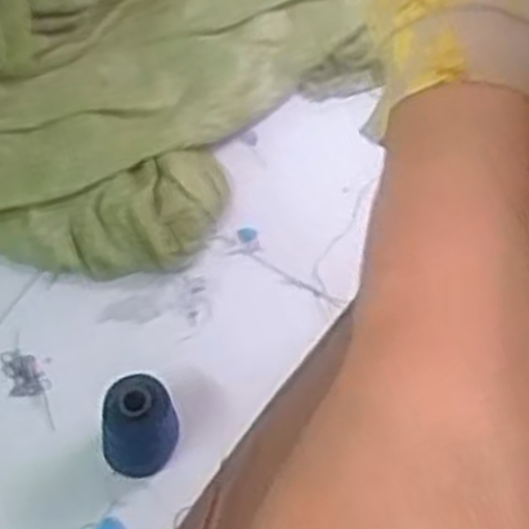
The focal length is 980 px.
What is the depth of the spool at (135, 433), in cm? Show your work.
Opposite edges: (140, 373), (140, 479)
Physical size ≈ 8.4 cm
Apparent size = 479 − 373 = 106 px
Distance = focal length × physical size ÷ apparent size = 980 × 8.4 ÷ 106 = 77.7 cm
